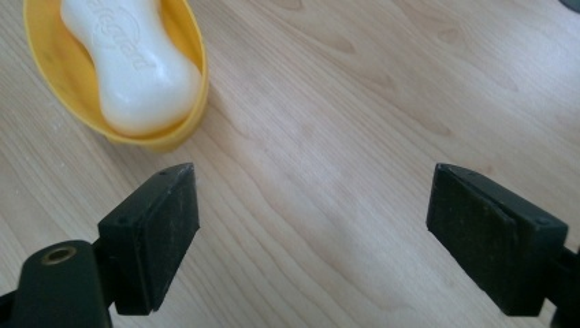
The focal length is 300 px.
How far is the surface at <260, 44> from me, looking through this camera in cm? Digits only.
20.1
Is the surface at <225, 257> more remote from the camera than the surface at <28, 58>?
No.
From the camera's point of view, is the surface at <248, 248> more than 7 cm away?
Yes.
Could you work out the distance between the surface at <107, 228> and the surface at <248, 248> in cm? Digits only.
11.1
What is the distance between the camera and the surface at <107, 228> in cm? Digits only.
6.4
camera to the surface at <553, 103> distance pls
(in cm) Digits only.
19.1
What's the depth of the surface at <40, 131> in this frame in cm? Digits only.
18.6
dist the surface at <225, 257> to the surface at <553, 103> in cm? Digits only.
22.8
